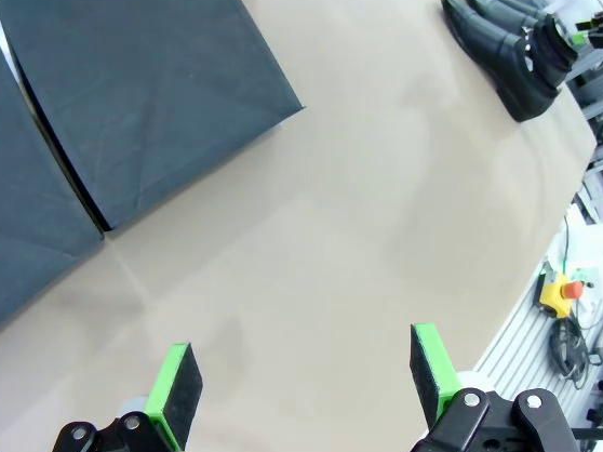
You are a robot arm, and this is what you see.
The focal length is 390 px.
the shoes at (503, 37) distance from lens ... 0.553 m
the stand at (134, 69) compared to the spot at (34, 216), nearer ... the spot at (34, 216)
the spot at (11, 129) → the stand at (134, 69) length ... 0.114 m
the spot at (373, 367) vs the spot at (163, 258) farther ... the spot at (373, 367)
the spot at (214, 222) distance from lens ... 0.378 m
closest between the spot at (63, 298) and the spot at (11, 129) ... the spot at (11, 129)
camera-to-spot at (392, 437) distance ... 0.401 m
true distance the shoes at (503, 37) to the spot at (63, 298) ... 0.724 m
